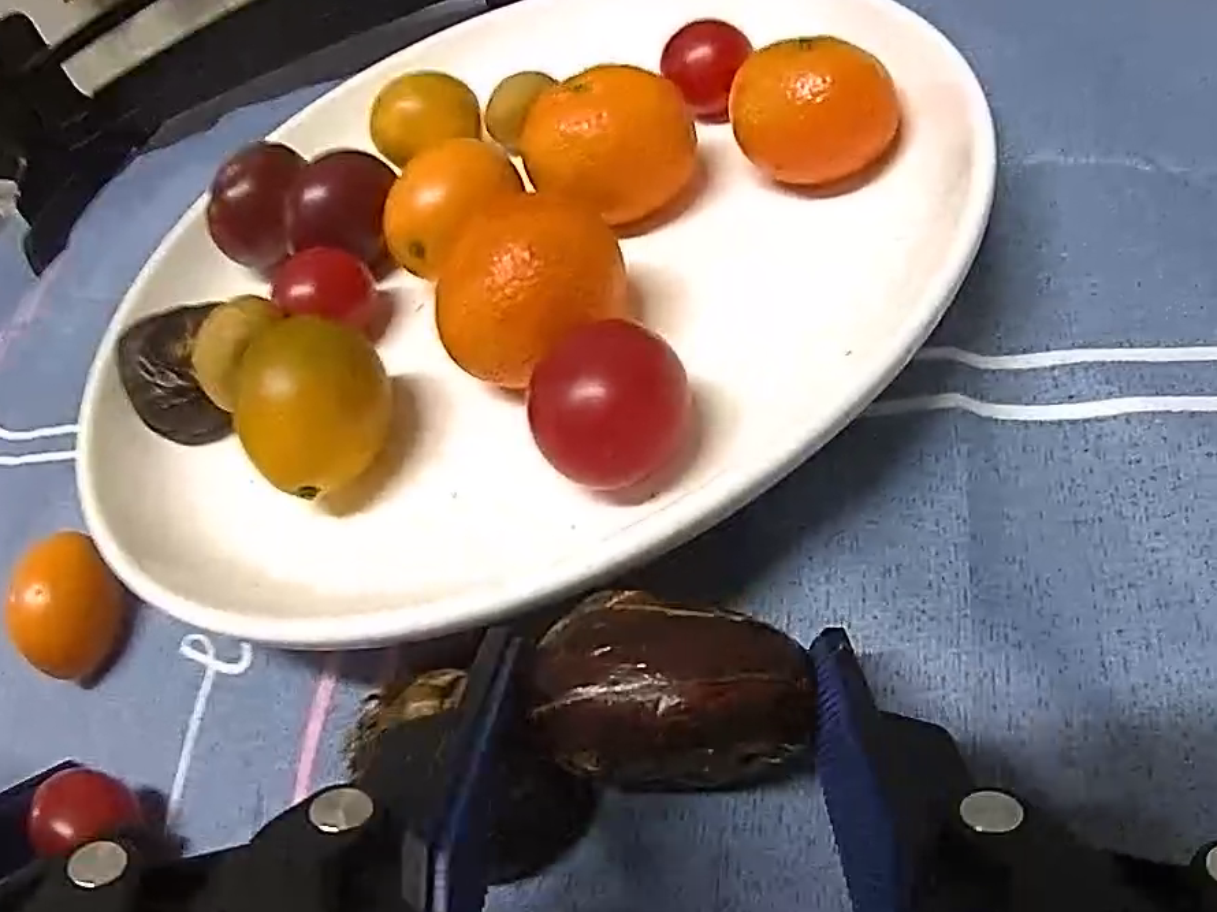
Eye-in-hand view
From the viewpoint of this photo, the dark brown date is 4.2 in away.
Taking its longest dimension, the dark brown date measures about 1.5 in.
